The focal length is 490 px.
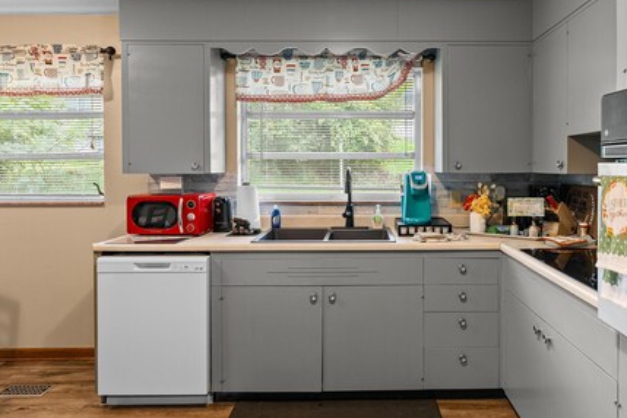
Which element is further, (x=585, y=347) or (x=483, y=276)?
(x=483, y=276)

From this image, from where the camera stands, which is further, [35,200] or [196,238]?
[35,200]

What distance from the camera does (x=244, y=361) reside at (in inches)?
108

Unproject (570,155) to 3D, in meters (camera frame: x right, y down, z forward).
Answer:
(1.31, -0.27, 2.38)

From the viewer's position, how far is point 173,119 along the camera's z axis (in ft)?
9.99

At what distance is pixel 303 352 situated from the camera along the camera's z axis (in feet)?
8.93

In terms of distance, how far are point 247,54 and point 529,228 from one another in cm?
208

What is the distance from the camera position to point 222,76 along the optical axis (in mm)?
3288

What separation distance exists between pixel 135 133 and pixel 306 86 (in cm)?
108

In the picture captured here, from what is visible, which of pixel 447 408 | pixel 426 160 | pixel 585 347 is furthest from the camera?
pixel 426 160

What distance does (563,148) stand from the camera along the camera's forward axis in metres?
2.43

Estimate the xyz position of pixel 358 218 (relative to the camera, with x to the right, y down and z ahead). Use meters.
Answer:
(0.31, 0.06, 3.30)

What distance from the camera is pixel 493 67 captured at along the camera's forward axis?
2.84 m

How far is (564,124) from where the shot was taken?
240cm

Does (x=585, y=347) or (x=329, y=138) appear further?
(x=329, y=138)

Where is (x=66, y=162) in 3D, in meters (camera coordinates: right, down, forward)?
(-1.68, -0.33, 3.61)

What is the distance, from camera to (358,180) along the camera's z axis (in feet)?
11.1

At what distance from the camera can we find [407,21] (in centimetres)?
286

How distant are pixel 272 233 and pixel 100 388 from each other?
1202 mm

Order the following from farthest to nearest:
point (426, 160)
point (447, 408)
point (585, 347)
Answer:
point (426, 160) → point (447, 408) → point (585, 347)

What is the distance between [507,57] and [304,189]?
1561mm

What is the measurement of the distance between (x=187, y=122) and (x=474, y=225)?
6.05 ft

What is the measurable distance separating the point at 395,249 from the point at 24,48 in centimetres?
277
